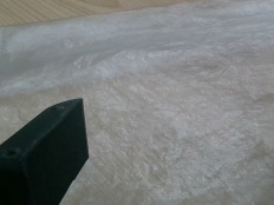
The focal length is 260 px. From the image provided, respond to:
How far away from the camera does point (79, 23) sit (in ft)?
0.580

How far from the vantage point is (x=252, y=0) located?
0.158 metres

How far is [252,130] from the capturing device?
122mm

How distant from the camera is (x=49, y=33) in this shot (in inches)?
6.98

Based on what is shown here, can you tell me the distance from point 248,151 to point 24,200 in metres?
0.095

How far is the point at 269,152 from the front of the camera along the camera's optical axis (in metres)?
0.115

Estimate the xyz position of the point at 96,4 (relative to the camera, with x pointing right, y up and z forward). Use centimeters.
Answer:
(-2.8, 6.9, 18.2)

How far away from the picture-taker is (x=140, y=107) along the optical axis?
140 mm

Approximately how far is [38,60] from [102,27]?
1.75 inches

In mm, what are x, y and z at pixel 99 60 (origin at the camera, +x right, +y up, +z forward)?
(-22, 25, 160)

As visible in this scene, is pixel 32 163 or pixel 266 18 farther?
pixel 266 18

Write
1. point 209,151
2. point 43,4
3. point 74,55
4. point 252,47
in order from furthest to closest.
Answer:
point 43,4 > point 74,55 > point 252,47 > point 209,151

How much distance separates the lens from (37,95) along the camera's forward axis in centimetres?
15.7

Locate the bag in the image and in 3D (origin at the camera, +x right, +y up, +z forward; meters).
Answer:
(191, 71), at (0.032, 0.018, 0.144)

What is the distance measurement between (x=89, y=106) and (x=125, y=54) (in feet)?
0.126

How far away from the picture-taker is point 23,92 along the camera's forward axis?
0.160 m

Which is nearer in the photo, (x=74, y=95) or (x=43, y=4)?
(x=74, y=95)

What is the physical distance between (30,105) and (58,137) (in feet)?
0.278
